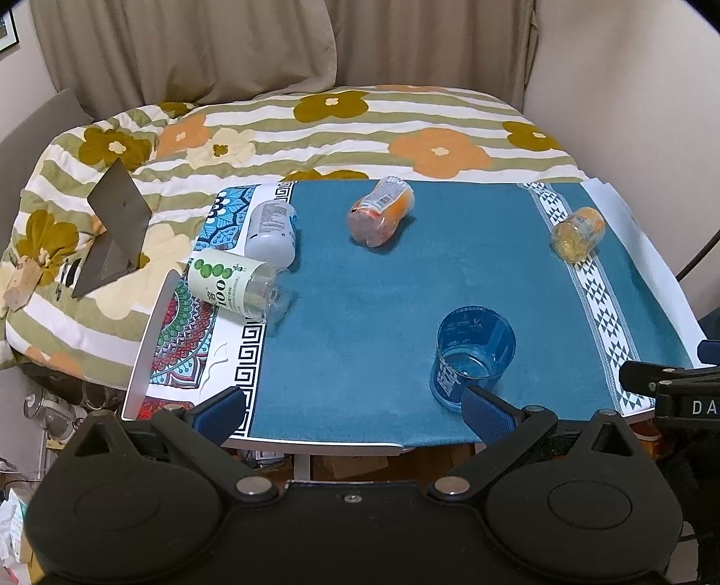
Can you see a green-print cup? -> Yes.
Does the photo show a yellow cup? -> Yes.
At which pixel can you see the table, and how far away, in centimetres? -> (144, 360), 31 cm
Identify whichever of the spot at pixel (460, 151) and the spot at pixel (258, 338) lies farther from the camera. Use a full sentence. -> Of the spot at pixel (460, 151) and the spot at pixel (258, 338), the more distant from the viewpoint is the spot at pixel (460, 151).
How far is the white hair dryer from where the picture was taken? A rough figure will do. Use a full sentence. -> No white hair dryer in view, so I can't say.
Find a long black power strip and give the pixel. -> This image doesn't seem to have a long black power strip in it.
Can the camera see the orange cup right now? -> Yes.
